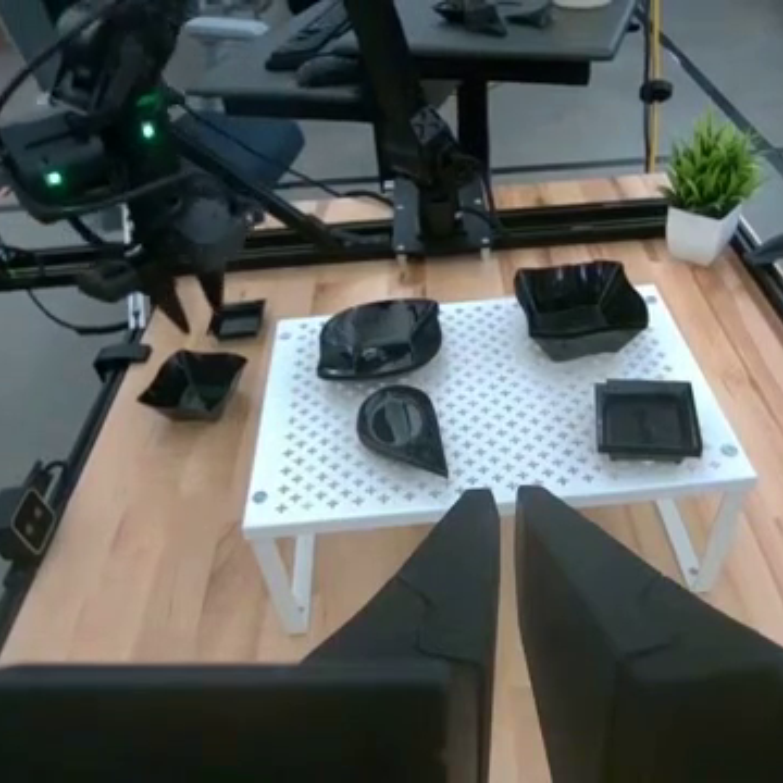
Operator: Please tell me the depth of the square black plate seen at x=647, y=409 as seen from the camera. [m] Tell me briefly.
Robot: The square black plate seen at x=647, y=409 is at a depth of 0.459 meters.
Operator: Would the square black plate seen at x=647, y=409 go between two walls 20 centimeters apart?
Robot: yes
